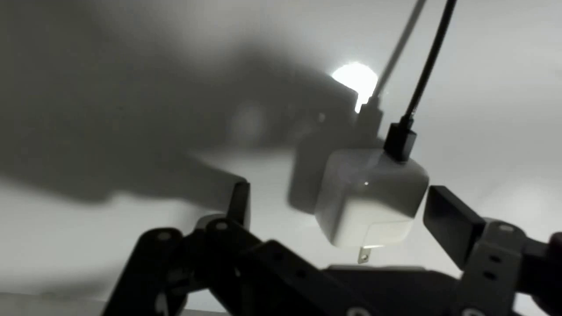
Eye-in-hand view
If this picture were projected onto a translucent screen, which side would the white adapter block at x=373, y=187 be on for someone watching from behind it: left or right? left
Suppose the image is mirrored so that its top and bottom trade places. Is the white adapter block at x=373, y=187 then on the left or right side? right
